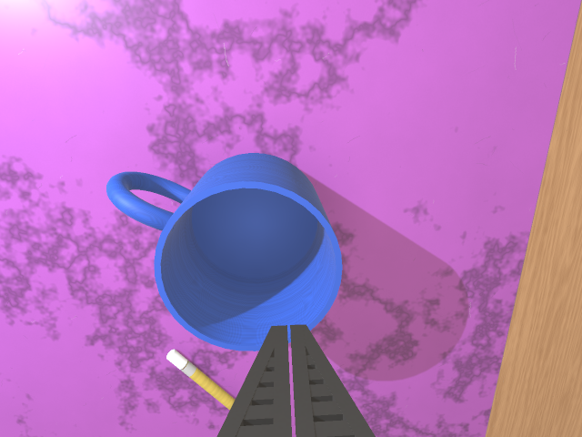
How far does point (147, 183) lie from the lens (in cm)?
21.3

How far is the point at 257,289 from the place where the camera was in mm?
248

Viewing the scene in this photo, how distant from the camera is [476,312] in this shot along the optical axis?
0.285 meters

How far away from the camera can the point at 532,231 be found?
4.291 ft

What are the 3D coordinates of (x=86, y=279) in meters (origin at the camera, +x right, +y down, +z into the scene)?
(-0.138, 0.042, 0.261)

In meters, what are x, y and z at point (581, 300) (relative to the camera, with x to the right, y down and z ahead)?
(1.061, 0.301, 1.407)

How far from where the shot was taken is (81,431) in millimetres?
302

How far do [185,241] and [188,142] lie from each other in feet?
0.199

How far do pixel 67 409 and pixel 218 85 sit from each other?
26.7cm

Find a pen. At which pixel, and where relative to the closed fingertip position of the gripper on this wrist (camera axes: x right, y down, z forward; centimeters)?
(200, 378), offset (-6.6, 8.6, 17.8)

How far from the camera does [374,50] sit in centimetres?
22.4

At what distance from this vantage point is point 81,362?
28.2 cm

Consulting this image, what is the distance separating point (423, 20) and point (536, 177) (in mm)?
126

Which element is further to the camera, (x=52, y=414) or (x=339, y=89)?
(x=52, y=414)

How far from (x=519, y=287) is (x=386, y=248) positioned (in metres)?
1.359

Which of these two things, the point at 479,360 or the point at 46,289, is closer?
the point at 46,289

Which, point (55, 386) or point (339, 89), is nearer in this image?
point (339, 89)

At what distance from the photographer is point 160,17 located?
0.213 meters

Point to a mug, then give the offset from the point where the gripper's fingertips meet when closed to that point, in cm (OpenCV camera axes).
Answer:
(239,248), offset (-3.4, -1.1, 15.0)
